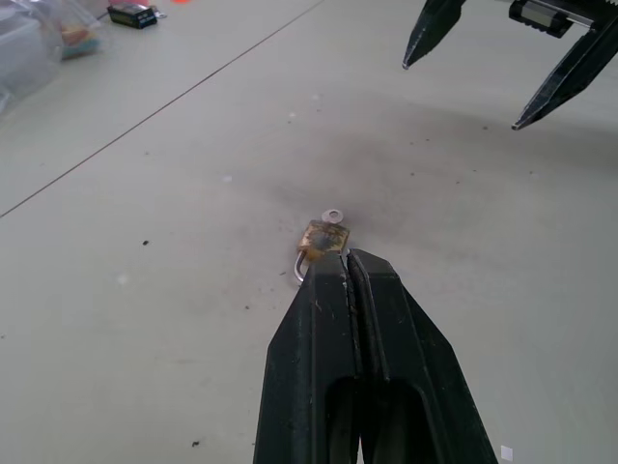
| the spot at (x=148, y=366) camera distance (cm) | 16.6 |
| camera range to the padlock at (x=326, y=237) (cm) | 21.0 |
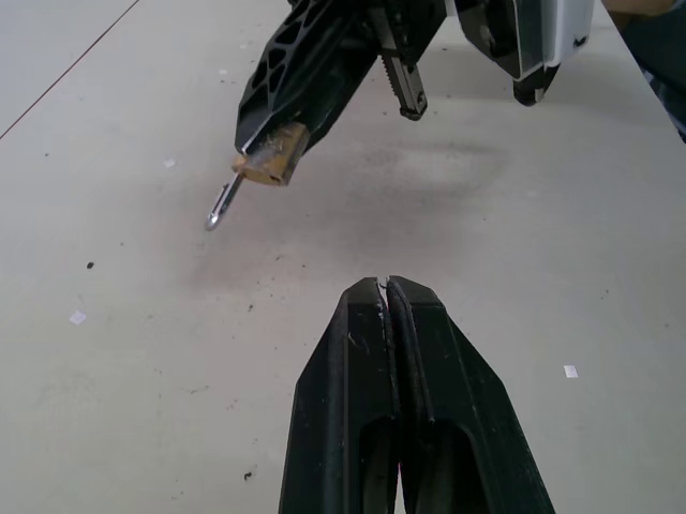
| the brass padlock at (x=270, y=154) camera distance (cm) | 13.9 |
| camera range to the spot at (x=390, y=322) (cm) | 7.9 |
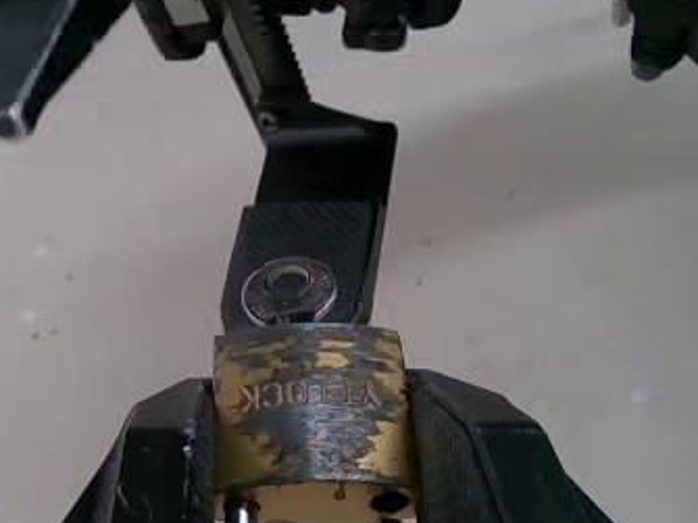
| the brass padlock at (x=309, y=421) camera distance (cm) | 9.1 |
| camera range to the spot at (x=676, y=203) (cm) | 30.8 |
